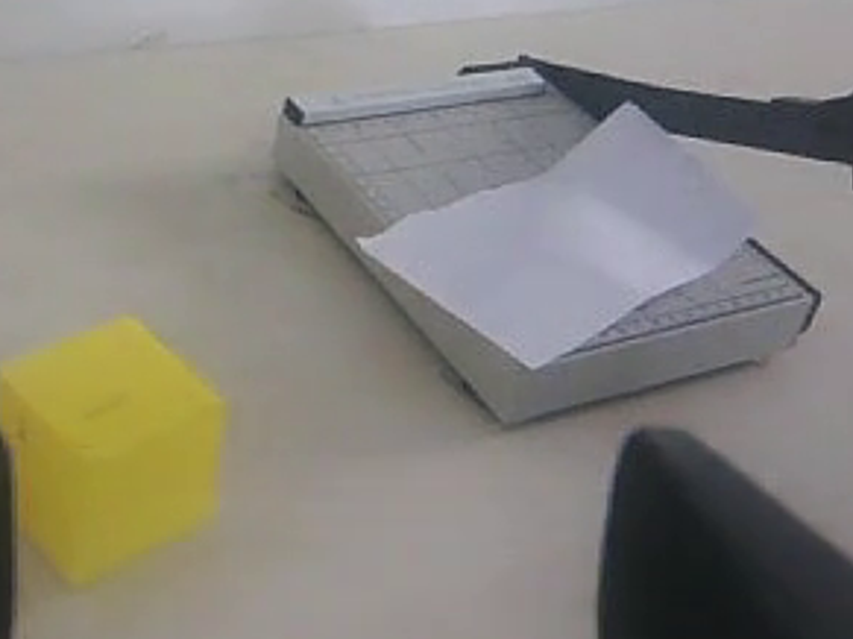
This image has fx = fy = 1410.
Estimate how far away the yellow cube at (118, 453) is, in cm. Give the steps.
Real span ≈ 8.3 cm
Endpoints: (74, 339), (154, 546)
Apparent span = √((154 - 74)² + (546 - 339)²) = 222 px
Depth = focal length · real span / apparent span = 1410 · 8.3 / 222 = 52.7 cm
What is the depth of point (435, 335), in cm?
64.0
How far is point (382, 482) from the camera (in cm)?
58.1
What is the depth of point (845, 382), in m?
0.689
